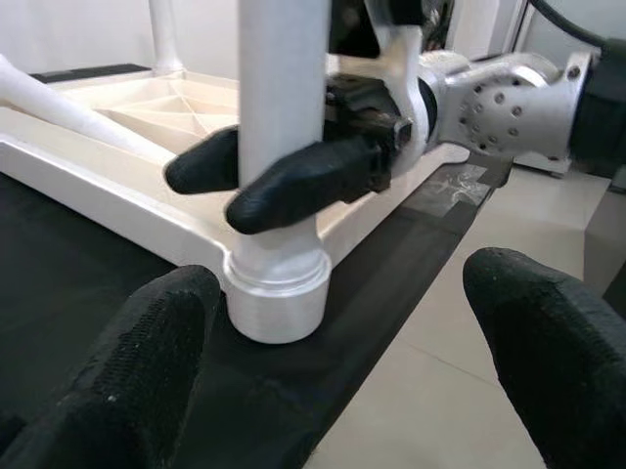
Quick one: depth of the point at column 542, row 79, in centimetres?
21.1 centimetres from the camera.

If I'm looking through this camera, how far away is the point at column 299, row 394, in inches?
7.6 inches or so.

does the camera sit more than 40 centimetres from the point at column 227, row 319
no

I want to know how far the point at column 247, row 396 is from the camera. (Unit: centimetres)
19.2 centimetres, roughly.

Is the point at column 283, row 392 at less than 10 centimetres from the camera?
no

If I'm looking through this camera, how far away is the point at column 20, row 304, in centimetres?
Looks like 23.3 centimetres.

